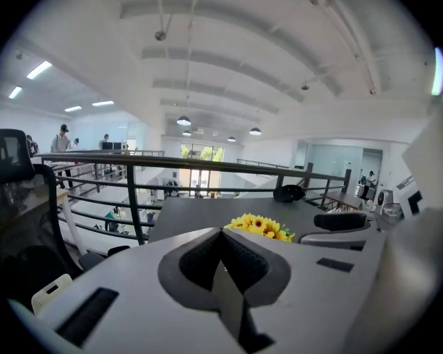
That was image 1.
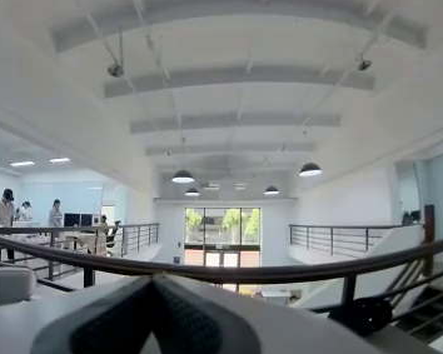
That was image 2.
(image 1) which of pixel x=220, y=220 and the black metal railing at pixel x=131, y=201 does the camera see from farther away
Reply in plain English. It would be the black metal railing at pixel x=131, y=201.
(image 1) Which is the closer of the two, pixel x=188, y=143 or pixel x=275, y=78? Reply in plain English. Pixel x=275, y=78 is closer to the camera.
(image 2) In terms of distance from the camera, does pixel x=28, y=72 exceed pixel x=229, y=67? No
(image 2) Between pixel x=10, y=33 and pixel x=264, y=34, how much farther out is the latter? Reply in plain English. Pixel x=264, y=34 is farther by 1.8 meters.
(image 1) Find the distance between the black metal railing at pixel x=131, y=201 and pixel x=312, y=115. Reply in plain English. It's about 5.8 meters.
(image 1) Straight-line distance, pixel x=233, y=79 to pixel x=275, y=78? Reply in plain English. Roughly 1.4 meters.
